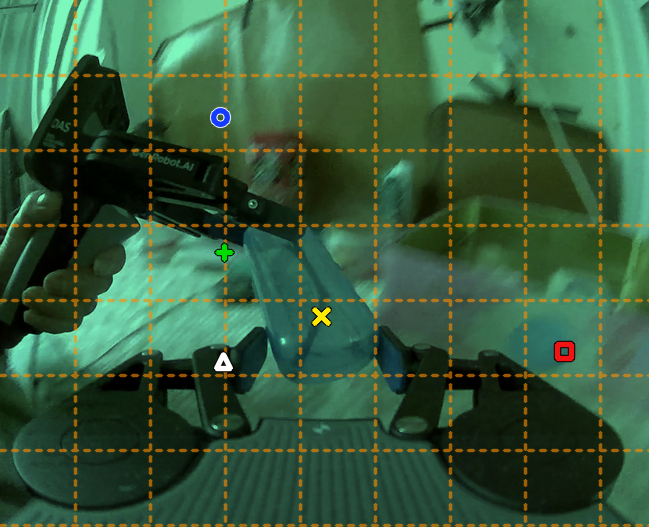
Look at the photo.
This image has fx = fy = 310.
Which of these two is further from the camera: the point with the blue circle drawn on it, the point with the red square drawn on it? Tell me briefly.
The point with the blue circle drawn on it, by depth.

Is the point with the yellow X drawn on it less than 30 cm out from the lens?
yep

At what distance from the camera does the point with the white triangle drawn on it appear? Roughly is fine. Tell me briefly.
Roughly 9 cm.

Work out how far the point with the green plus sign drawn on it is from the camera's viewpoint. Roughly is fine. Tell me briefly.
About 38 cm.

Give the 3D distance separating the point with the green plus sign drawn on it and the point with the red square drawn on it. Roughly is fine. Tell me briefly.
~38 cm

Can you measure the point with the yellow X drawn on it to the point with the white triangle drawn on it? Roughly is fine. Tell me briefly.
Roughly 4 cm.

